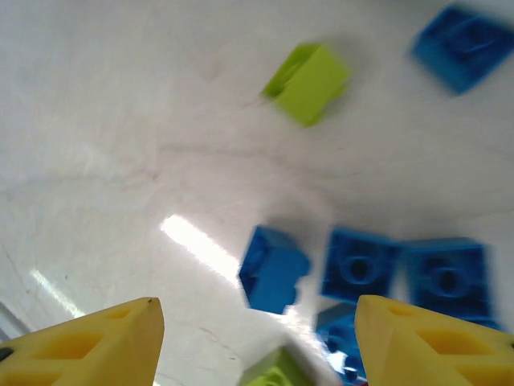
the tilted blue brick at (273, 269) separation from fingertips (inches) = 2
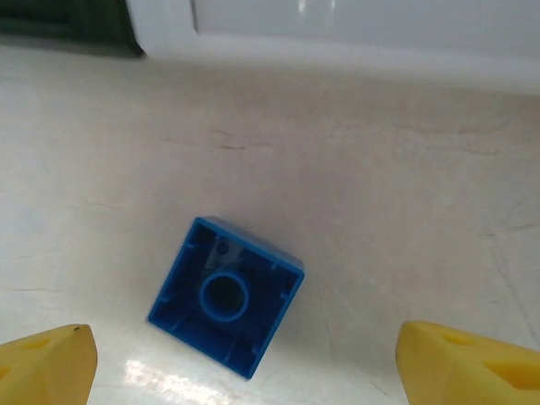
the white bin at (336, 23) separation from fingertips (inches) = 3
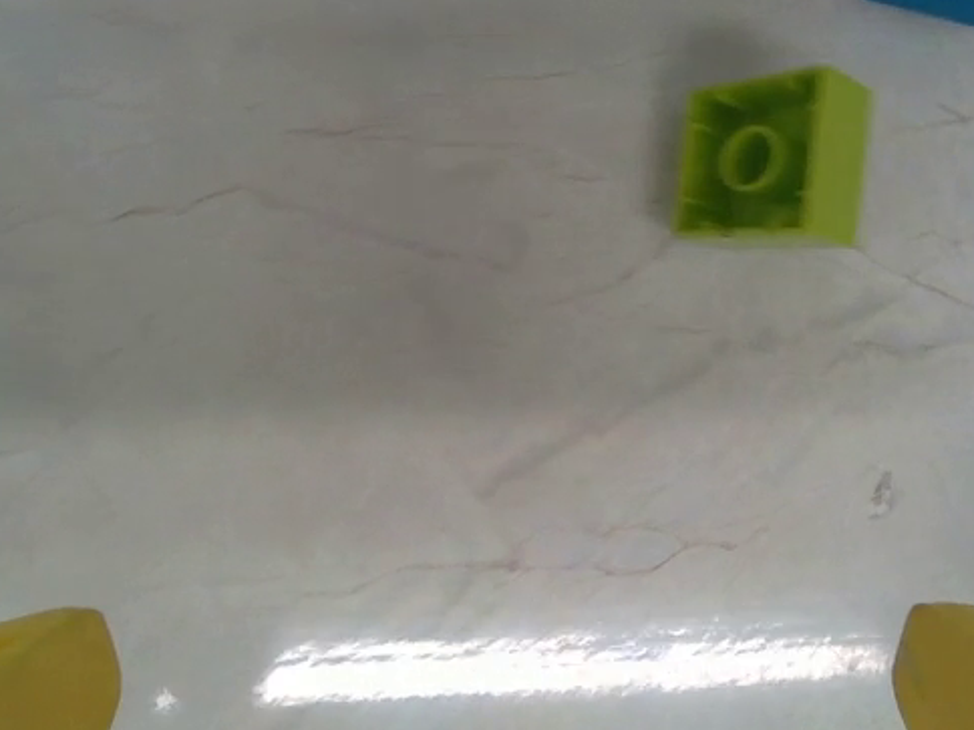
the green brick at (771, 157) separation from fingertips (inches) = 4
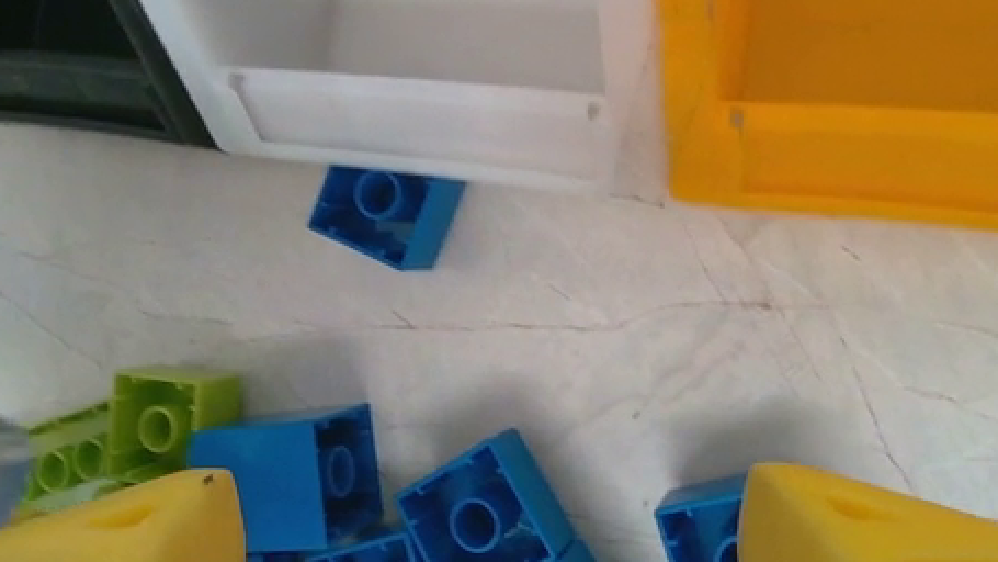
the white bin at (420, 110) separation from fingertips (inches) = 5
